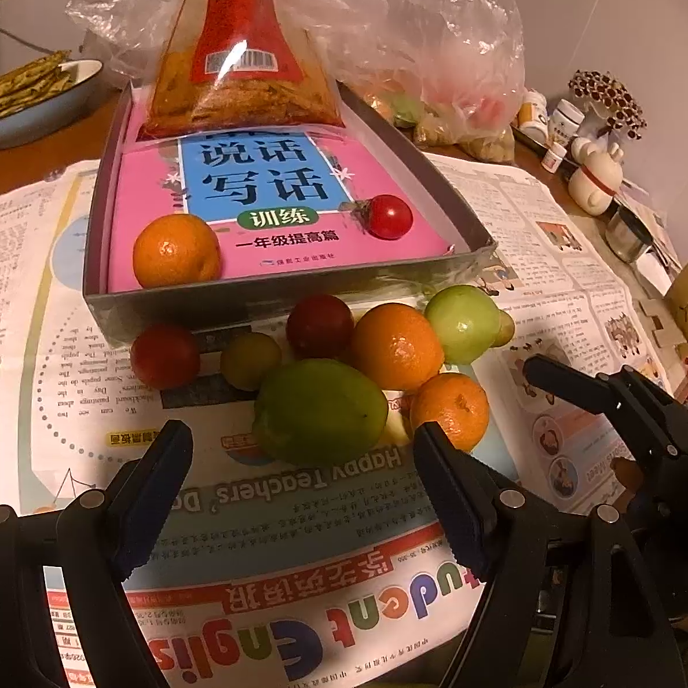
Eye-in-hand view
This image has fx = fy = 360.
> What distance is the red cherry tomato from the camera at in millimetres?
about 203 mm
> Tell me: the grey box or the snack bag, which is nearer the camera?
the grey box
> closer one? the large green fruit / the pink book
the large green fruit
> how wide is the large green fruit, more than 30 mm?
yes
